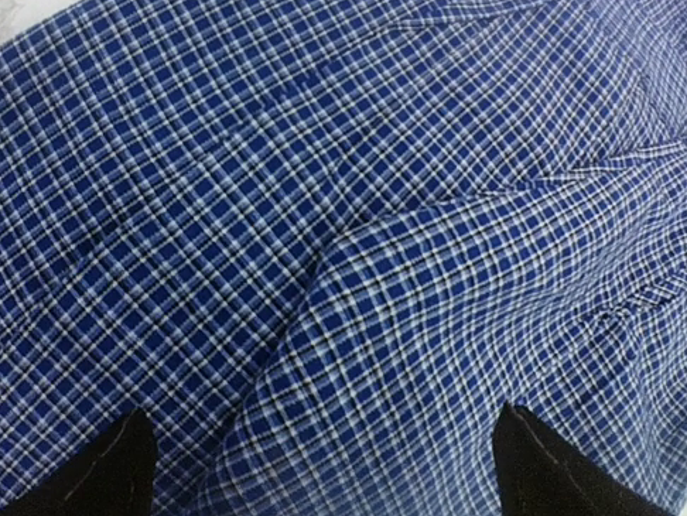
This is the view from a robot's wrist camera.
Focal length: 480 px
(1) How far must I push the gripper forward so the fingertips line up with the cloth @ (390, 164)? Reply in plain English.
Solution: To be level with the cloth @ (390, 164), the gripper must still advance 68 millimetres.
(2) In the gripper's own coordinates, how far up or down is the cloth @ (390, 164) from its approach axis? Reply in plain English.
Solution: For the arm to point straight at the cloth @ (390, 164), its up/down shift in gripper coordinates is 36 millimetres up.
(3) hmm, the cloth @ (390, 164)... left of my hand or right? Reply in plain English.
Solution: With respect to the fingers, the cloth @ (390, 164) is located on the right.
